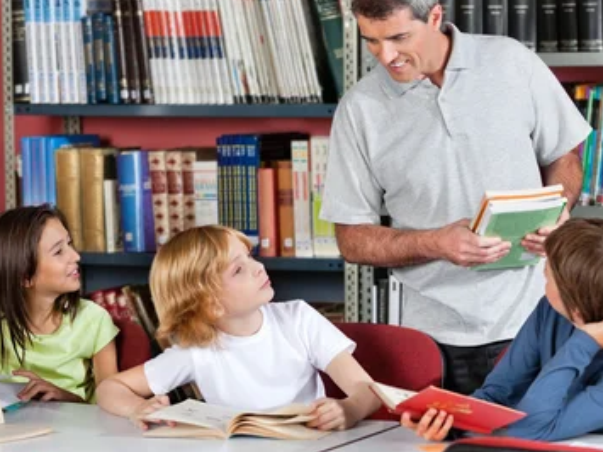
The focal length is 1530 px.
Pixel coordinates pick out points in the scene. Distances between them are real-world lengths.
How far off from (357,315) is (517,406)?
147 cm

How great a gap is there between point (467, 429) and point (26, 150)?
229 cm

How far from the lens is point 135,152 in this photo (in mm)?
4537

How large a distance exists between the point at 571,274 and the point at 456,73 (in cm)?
75

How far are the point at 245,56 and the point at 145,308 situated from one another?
81cm

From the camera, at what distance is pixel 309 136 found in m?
4.46

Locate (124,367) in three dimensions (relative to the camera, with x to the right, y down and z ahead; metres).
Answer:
(-0.42, 0.34, 3.65)

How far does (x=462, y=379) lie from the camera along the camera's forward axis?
3.39 metres

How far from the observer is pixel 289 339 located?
3.23 m

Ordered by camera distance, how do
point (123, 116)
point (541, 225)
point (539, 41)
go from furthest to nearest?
1. point (123, 116)
2. point (539, 41)
3. point (541, 225)

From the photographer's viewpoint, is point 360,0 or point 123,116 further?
point 123,116

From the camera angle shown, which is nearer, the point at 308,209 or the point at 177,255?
the point at 177,255

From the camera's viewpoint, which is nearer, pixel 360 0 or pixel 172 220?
pixel 360 0

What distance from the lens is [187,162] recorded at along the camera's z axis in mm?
4486

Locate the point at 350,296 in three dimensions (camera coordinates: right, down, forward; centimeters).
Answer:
(14, 19, 423)

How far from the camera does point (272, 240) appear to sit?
4.35 m

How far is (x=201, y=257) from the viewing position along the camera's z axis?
10.4 ft

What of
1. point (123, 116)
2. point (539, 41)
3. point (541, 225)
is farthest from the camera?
point (123, 116)

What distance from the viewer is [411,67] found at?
10.7 feet

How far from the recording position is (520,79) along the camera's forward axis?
11.0 ft

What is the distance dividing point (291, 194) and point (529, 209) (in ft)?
4.48

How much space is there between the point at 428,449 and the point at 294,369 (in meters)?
0.54

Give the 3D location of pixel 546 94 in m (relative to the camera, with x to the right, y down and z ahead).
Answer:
(0.54, -0.29, 3.38)
